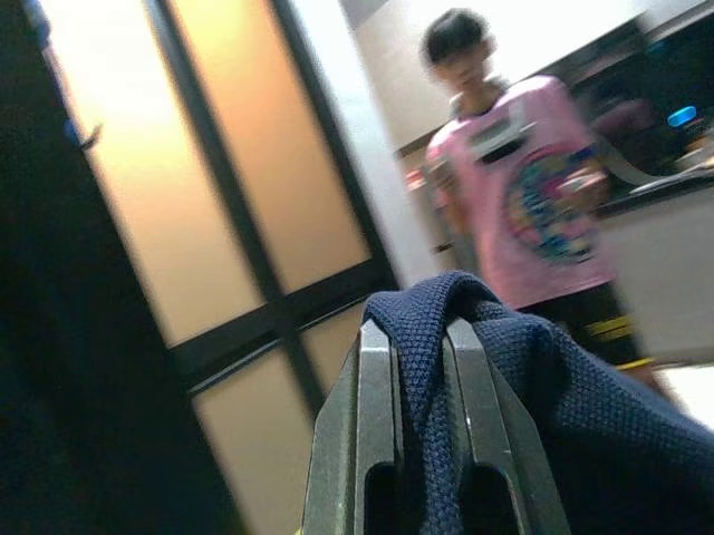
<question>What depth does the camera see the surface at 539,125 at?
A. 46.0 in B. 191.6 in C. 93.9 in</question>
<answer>A</answer>
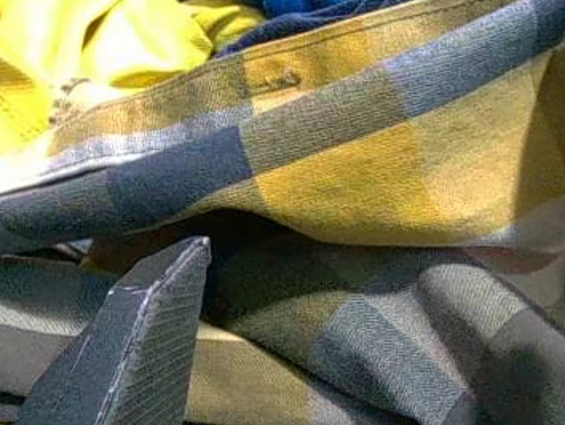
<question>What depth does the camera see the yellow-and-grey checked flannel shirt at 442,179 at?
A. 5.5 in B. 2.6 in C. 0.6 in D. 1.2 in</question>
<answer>A</answer>
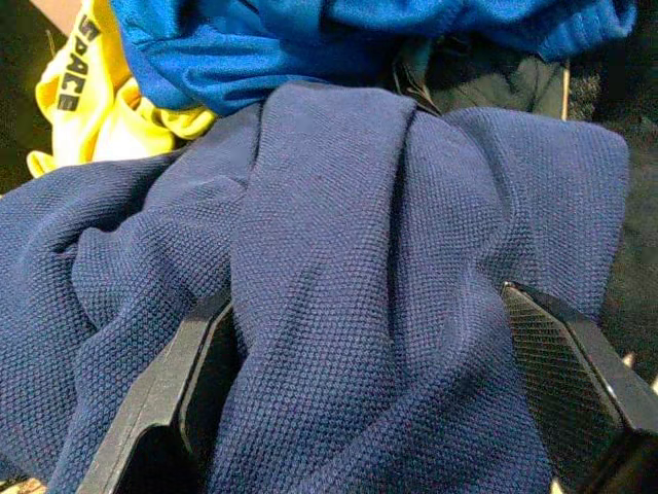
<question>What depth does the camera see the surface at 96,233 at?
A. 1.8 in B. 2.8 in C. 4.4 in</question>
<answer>C</answer>
